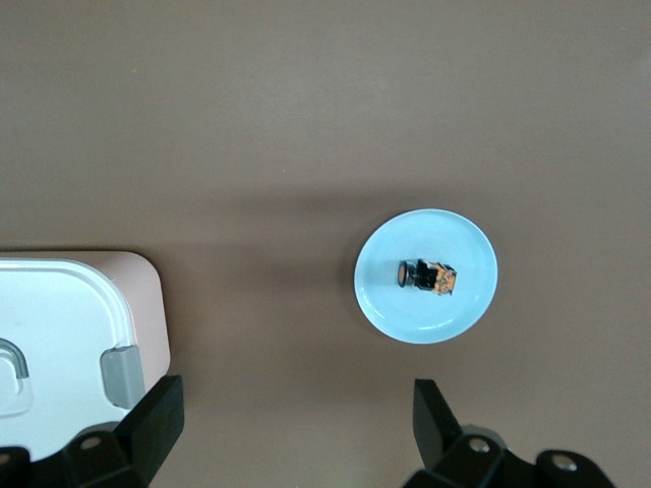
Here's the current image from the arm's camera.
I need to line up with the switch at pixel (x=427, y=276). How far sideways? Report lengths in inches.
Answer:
Right 5 in.
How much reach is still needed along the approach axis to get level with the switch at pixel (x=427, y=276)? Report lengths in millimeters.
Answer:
327 mm.
